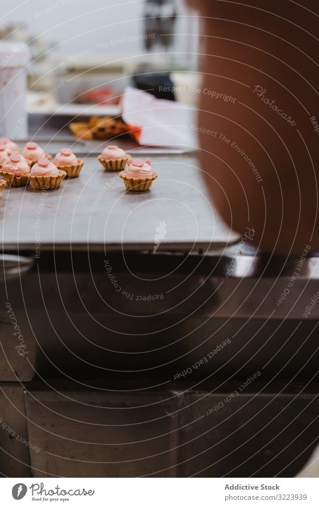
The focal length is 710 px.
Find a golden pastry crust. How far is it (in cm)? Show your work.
Location: (137, 182)
Endpoints: (123, 181), (152, 183)
Size in the image = √((152 - 123)² + (183 - 181)²) = 29 px
True size ≈ 6.3 cm
Depth = focal length × true size / size in the image = 710 × 6.3 / 29 = 154.2 cm
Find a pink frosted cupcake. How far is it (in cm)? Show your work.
Location: (138, 175)
Endpoints: (124, 183), (151, 166)
Size in the image = √((151 - 124)² + (183 - 166)²) = 32 px
True size ≈ 6.9 cm
Depth = focal length × true size / size in the image = 710 × 6.9 / 32 = 153.1 cm
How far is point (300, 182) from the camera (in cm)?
138.6
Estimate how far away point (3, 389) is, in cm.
144.5
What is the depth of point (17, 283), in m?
1.351
